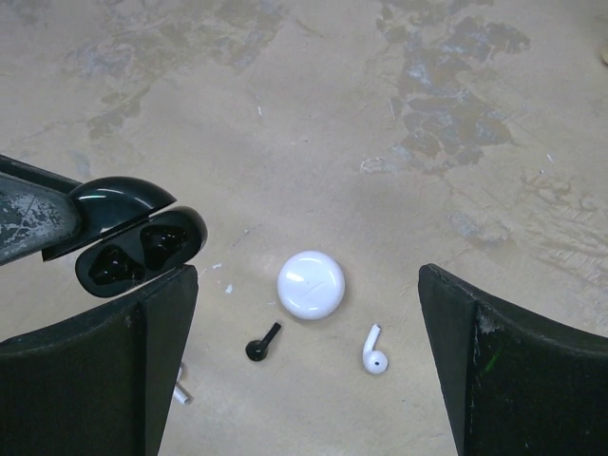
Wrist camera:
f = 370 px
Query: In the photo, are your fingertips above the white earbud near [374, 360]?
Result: Yes
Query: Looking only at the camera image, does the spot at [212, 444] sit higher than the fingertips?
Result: No
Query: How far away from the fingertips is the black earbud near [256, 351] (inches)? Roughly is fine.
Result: 6 in
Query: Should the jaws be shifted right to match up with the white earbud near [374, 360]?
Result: Yes
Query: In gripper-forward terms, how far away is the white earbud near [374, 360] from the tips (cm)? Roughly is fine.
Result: 1 cm
